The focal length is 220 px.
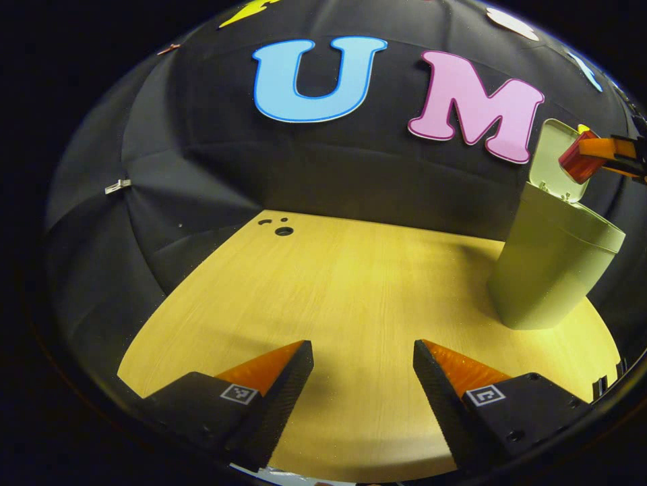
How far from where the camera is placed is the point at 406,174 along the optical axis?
20.24 inches

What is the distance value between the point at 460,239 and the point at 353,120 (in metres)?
0.540

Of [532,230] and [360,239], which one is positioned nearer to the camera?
[532,230]

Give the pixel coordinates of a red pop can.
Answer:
[575, 161]

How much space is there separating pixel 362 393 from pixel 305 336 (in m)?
0.138

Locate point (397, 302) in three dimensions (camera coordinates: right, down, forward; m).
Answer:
(0.140, 0.130, 0.385)

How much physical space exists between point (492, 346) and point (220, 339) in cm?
47.7

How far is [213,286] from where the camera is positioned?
417 millimetres

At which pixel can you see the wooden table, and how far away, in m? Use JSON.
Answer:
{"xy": [346, 283], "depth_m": 0.438}

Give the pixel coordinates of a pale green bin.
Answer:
[551,269]

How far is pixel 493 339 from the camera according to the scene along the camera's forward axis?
26.9cm

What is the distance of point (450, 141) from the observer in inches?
16.23

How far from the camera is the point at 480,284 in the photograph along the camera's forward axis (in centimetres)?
41.4

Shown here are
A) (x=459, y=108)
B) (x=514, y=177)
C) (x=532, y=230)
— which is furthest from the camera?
(x=514, y=177)

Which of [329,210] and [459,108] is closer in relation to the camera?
[459,108]

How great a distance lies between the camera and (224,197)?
684 millimetres

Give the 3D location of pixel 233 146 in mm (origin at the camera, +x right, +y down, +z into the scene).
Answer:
(-283, -324, 553)

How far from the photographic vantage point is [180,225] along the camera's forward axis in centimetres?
64.9

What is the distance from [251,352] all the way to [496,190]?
723 millimetres

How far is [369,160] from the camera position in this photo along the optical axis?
1.691ft
